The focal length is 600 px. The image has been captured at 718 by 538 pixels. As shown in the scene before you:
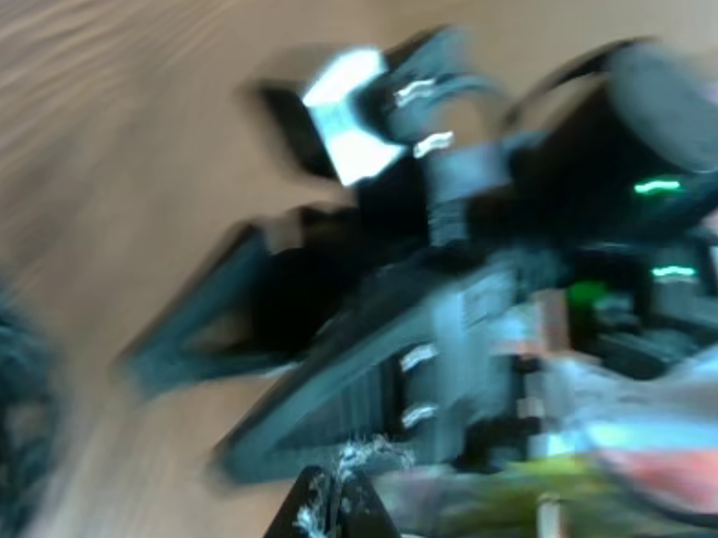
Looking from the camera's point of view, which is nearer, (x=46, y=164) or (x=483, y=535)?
(x=46, y=164)

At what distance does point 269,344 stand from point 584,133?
14.2cm

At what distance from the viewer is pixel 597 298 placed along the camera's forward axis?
0.265 meters

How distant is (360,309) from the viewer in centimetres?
18.2

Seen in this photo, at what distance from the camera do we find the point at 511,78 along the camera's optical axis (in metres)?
0.861

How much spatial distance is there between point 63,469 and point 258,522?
0.538ft

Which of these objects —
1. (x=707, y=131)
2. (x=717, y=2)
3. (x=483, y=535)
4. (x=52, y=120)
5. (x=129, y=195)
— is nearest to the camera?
(x=707, y=131)

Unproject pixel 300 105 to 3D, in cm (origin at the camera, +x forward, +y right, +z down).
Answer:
(19.2, -1.9, -5.2)

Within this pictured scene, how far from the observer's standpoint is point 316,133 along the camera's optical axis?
0.196 m

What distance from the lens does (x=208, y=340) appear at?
222 millimetres

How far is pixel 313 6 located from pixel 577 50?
38.6cm

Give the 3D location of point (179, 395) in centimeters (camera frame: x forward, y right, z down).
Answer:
(35.1, -10.8, 7.6)

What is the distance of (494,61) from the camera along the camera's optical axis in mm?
854

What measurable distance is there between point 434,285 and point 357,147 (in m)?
0.052

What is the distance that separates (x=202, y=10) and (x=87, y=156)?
0.188 metres

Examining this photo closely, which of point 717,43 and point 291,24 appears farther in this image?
point 717,43

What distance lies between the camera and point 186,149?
40.2 centimetres

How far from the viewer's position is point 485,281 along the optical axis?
0.624 feet

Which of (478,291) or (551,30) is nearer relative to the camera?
(478,291)

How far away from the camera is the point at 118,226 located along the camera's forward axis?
13.10 inches

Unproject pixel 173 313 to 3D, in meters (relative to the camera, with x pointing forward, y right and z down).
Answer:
(0.211, -0.066, 0.016)

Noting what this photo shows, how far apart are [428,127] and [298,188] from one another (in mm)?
344

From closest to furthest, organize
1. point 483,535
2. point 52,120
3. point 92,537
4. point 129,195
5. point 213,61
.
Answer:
point 92,537 < point 52,120 < point 129,195 < point 213,61 < point 483,535
